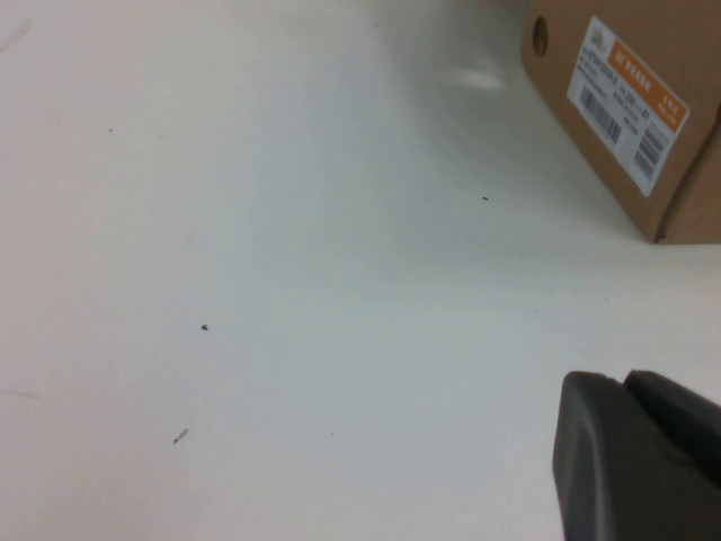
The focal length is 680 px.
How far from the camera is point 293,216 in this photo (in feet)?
1.115

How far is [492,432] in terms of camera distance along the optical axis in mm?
257

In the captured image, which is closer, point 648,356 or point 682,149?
point 648,356

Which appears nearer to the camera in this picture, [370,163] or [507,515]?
[507,515]

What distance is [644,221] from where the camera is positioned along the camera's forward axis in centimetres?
35.5

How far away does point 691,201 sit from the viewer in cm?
33.5

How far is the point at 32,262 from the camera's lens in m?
0.297

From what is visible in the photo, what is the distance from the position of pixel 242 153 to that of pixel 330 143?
52 mm

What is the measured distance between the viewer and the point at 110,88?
41.1cm

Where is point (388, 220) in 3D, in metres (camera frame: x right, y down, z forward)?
(0.016, -0.033, 0.347)

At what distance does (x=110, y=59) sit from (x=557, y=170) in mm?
285

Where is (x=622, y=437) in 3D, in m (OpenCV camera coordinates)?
(0.034, 0.019, 0.087)

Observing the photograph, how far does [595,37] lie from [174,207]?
0.253 meters

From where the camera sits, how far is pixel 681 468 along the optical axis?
81mm

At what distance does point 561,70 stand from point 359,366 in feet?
0.864

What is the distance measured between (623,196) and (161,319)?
0.819 feet

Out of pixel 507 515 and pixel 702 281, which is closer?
pixel 507 515

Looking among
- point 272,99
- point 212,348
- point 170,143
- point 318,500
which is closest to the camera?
point 318,500

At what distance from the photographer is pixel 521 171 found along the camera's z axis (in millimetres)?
394

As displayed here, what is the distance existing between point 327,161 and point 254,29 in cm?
17.1

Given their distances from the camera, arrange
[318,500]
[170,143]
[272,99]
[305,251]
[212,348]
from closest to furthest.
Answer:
[318,500]
[212,348]
[305,251]
[170,143]
[272,99]

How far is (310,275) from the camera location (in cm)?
31.0

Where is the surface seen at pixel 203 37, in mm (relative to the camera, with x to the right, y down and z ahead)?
(-106, -171, 475)
